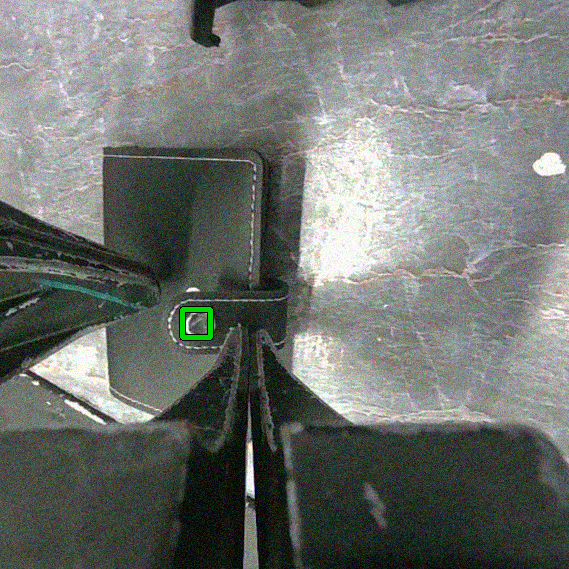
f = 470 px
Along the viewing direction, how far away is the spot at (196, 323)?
14.8 centimetres
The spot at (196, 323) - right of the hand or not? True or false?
false
